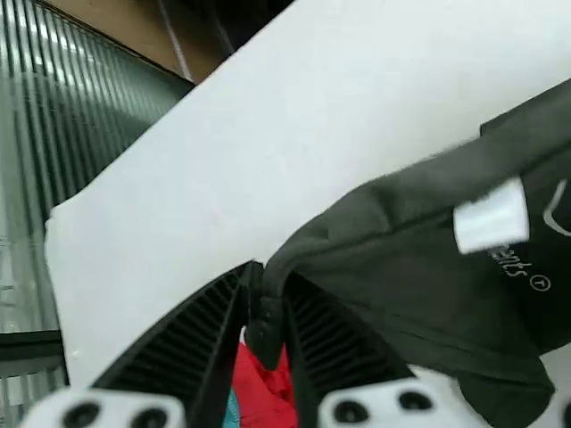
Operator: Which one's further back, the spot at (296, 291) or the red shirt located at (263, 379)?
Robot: The red shirt located at (263, 379) is further away.
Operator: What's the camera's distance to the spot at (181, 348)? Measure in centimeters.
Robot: Around 9.2 cm.
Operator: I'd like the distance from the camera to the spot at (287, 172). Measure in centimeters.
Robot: Somewhere near 42.8 cm.
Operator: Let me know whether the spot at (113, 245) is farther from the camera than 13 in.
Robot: yes
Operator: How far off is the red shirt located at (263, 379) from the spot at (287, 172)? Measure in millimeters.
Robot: I get 207 mm.
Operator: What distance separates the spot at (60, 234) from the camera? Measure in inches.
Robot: It's about 25.1 in away.
